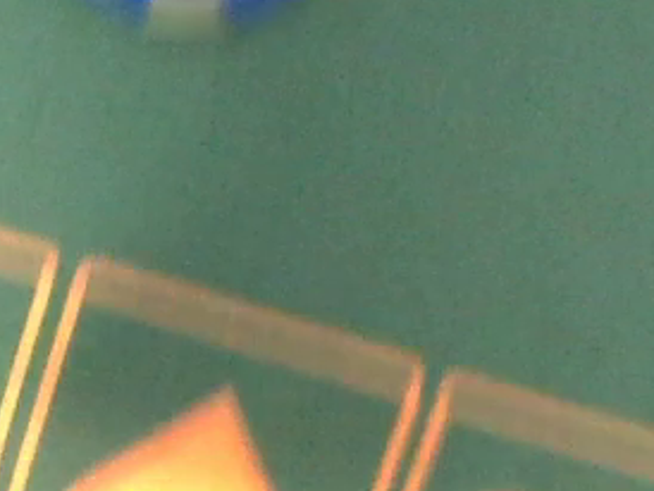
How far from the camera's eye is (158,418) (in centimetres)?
11.0

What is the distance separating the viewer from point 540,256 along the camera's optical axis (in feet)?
0.372

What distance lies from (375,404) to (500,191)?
0.029m

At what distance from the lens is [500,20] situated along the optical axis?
11.1 cm

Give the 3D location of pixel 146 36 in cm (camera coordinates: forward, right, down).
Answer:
(10.7, -2.1, -2.4)

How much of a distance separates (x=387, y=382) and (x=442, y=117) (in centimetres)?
3.2

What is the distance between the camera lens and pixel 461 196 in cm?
11.2

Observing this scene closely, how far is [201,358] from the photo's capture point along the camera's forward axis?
110mm

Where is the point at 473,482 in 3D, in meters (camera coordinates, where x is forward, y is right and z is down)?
(0.114, 0.018, 0.029)

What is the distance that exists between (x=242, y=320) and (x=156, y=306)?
1.0 cm

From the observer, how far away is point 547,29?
11.2 cm

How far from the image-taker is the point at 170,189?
109 mm

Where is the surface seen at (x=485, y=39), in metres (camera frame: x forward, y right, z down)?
(0.111, 0.018, -0.024)

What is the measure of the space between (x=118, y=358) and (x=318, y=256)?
27 mm

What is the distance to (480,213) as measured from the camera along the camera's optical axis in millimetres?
112

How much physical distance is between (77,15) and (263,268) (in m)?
0.036

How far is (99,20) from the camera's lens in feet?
0.350
